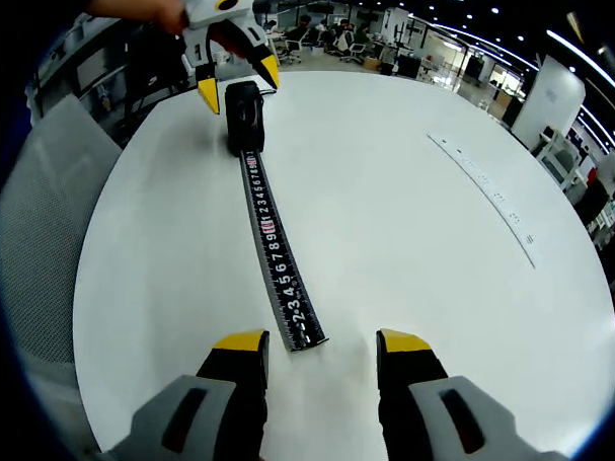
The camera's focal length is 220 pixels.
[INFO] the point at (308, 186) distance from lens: 227 mm
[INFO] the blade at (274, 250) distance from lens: 168 mm
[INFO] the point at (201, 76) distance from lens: 189 mm
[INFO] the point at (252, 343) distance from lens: 86 mm
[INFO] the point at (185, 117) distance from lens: 346 mm
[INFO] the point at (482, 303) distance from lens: 152 mm
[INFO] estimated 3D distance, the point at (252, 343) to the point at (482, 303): 210 mm
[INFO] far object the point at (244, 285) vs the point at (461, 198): the point at (461, 198)
